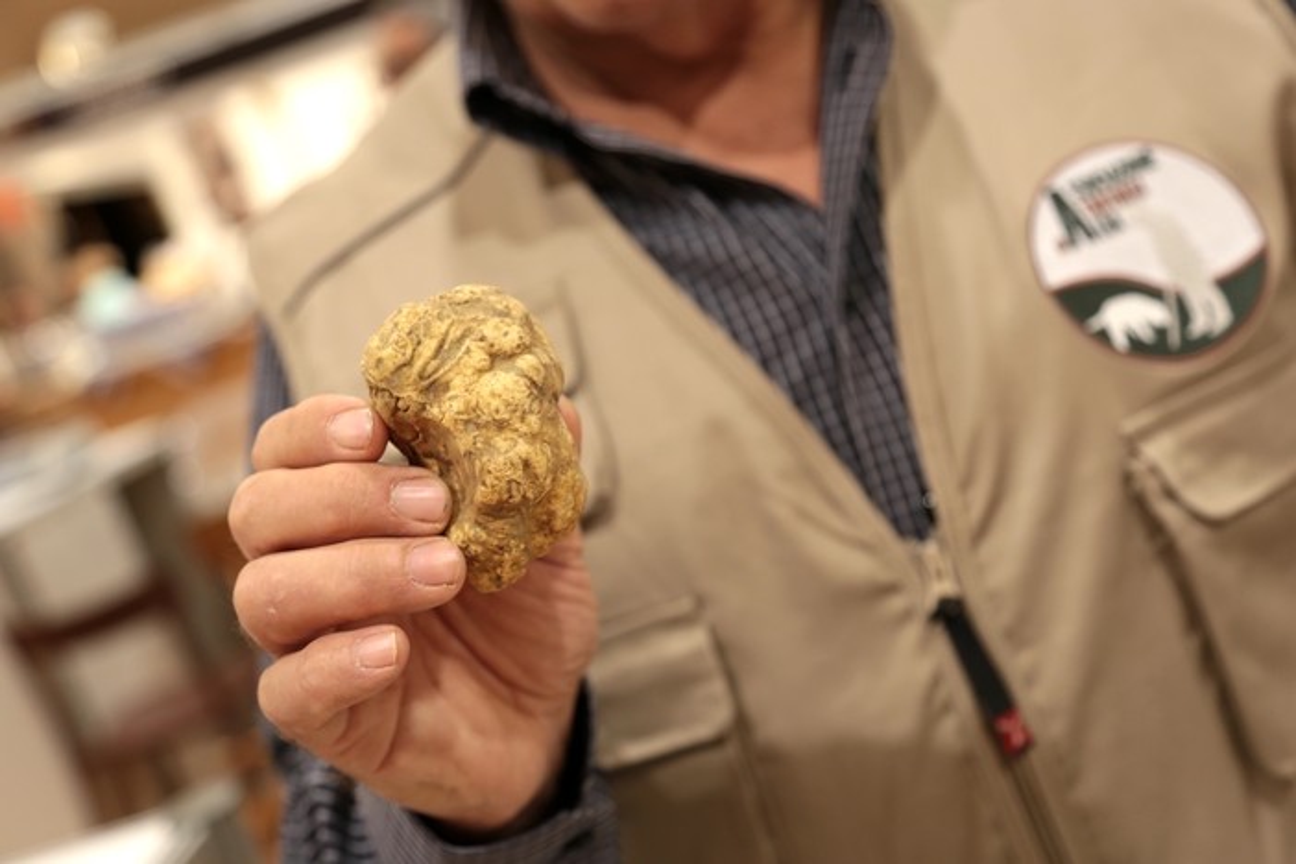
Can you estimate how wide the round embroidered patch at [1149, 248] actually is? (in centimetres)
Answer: 8.8 cm wide.
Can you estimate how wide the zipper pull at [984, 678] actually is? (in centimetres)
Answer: 1.1 cm wide.
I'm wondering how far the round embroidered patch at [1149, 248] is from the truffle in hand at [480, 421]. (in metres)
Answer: It comes to 0.294 m.
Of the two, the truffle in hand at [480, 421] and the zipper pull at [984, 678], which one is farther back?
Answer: That's the zipper pull.
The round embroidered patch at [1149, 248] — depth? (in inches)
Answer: Approximately 27.7 in.
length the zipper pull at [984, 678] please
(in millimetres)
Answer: Somewhere around 61 mm.
